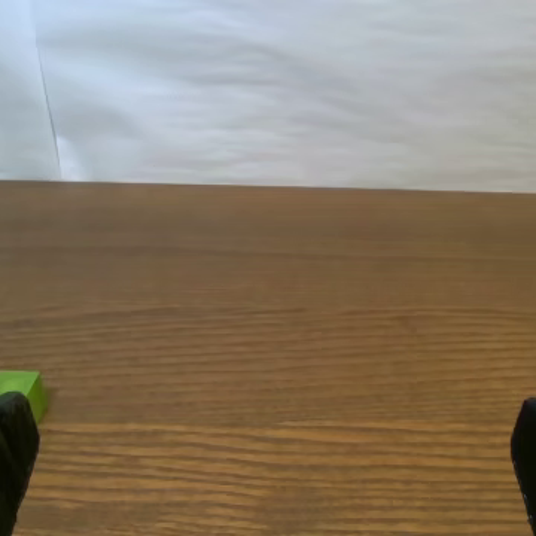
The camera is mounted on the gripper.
Tell me the sideways offset of the green cube relative to the end effector. A rough figure will do.
left: 17 centimetres
Along the gripper's forward direction, how far do the fingertips have left to the green cube? A rough figure will do.
roughly 16 centimetres
